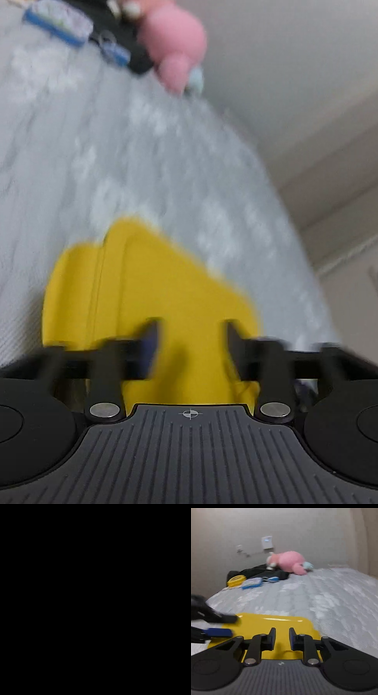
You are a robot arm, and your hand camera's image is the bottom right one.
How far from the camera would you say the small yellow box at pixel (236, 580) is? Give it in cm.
About 80.8 centimetres
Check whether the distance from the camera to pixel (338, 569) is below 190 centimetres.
Yes
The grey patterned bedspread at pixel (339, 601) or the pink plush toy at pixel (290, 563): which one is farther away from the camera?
The pink plush toy
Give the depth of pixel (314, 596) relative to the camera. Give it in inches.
About 19.0 inches
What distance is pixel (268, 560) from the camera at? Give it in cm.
About 106.5 centimetres
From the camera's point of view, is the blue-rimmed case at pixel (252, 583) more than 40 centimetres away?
Yes
